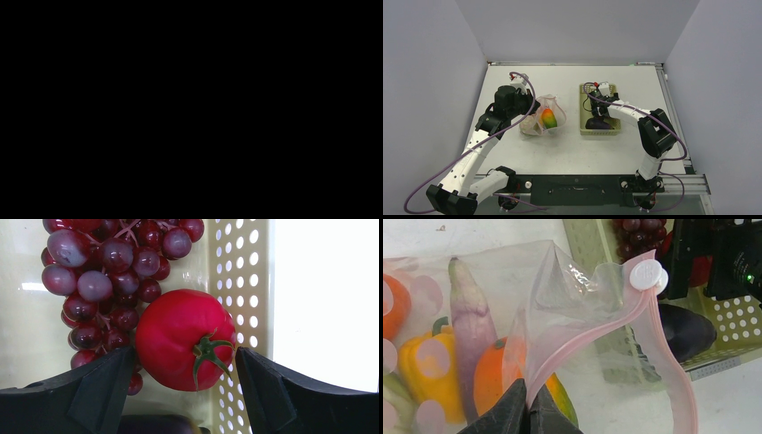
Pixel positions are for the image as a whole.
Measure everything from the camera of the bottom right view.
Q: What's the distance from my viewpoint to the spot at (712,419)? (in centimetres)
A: It's about 51.0 cm away.
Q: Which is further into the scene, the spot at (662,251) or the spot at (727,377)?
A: Farther: the spot at (727,377)
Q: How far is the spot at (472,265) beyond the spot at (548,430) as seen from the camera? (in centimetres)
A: Close to 30.4 cm.
